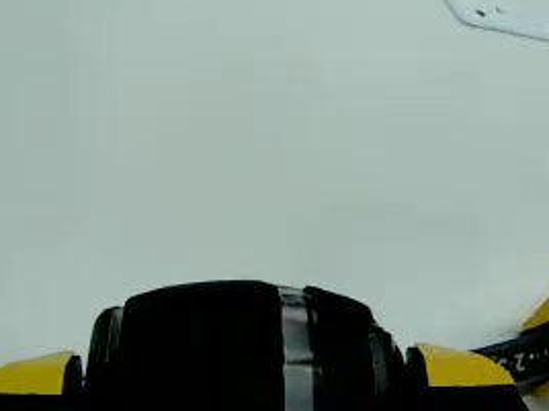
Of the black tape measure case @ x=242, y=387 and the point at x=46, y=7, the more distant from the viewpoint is the point at x=46, y=7.
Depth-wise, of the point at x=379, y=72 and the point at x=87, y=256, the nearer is the point at x=87, y=256.
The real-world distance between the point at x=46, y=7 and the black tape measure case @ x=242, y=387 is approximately 0.328 m.
